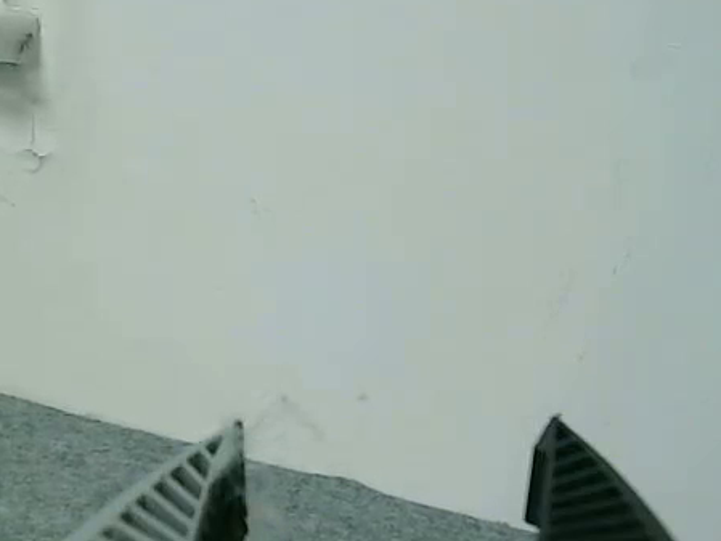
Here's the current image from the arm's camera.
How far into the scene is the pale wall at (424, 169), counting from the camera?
Roughly 424 mm.

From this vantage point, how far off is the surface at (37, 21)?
Roughly 448 mm.

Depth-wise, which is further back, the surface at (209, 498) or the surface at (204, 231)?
The surface at (204, 231).

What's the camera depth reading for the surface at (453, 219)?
Roughly 428 mm.

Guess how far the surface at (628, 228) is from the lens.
Roughly 411 mm.

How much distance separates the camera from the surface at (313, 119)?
Roughly 430 mm.

